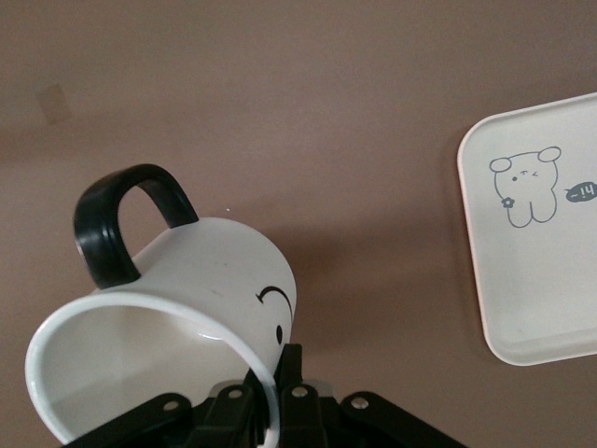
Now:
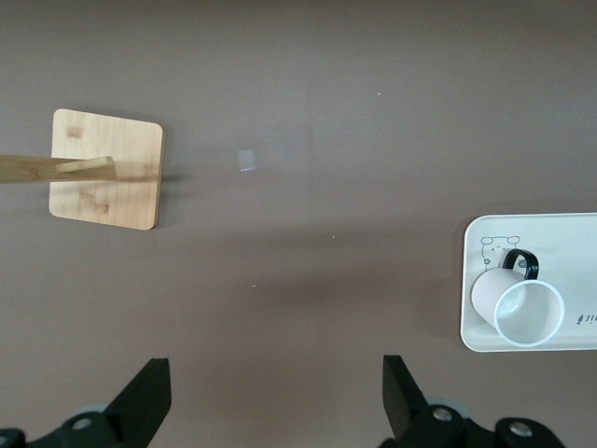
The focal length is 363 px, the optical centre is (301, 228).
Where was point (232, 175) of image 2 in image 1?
[37, 134]
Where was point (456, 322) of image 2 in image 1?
[474, 319]
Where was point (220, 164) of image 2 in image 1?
[13, 120]
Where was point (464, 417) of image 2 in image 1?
on the gripper
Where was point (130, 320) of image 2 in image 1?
out of view
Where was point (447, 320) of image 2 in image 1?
[457, 319]
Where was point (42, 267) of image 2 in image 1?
out of view
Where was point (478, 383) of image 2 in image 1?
[535, 417]
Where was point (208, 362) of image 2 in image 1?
out of view
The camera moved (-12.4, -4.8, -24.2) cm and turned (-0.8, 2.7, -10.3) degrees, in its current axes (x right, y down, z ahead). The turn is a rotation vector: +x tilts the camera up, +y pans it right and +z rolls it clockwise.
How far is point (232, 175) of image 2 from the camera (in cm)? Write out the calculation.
In image 1: (37, 134)
Lens distortion: small
Corrected for the turn = (37, 134) rotated by (0.8, -2.7, 10.3) degrees = (31, 76)
Disparity in x = 31 - 232 = -201 px
Pixels from centre = 31 - 301 = -270 px
Depth = (focal length * move right - pixels from centre * move ahead) / disparity = (363 * (-12.4) - (-270) * (-24.2)) / (-201) = (-4501.2 - 6534) / (-201) = -11035.2 / (-201) = 54.9 cm
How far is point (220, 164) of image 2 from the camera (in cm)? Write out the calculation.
In image 1: (13, 120)
Lens distortion: small
Corrected for the turn = (13, 120) rotated by (0.8, -2.7, 10.3) degrees = (8, 57)
Disparity in x = 8 - 220 = -212 px
Pixels from centre = 8 - 301 = -293 px
Depth = (focal length * move right - pixels from centre * move ahead) / disparity = (363 * (-12.4) - (-293) * (-24.2)) / (-212) = (-4501.2 - 7090.6) / (-212) = -11591.8 / (-212) = 54.7 cm
